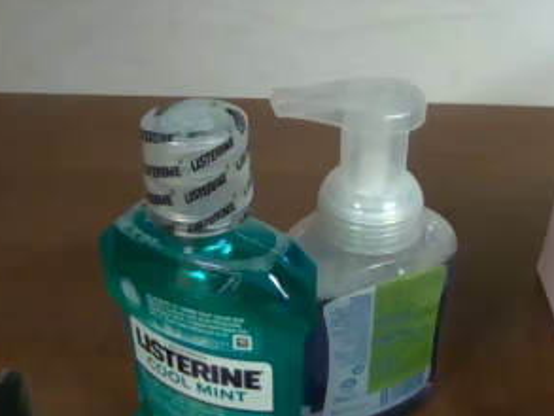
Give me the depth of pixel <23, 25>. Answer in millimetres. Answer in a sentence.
Pixel <23, 25> lies at roughly 601 mm from the camera.
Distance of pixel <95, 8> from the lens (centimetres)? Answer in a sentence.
In camera coordinates, pixel <95, 8> has a depth of 58.8 cm.
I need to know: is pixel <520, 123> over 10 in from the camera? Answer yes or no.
Yes.
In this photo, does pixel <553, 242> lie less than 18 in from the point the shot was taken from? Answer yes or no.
Yes.
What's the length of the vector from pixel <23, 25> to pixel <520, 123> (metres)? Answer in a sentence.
The segment joining pixel <23, 25> and pixel <520, 123> has a length of 0.484 m.
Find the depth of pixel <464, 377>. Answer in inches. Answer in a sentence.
The depth of pixel <464, 377> is 12.5 in.
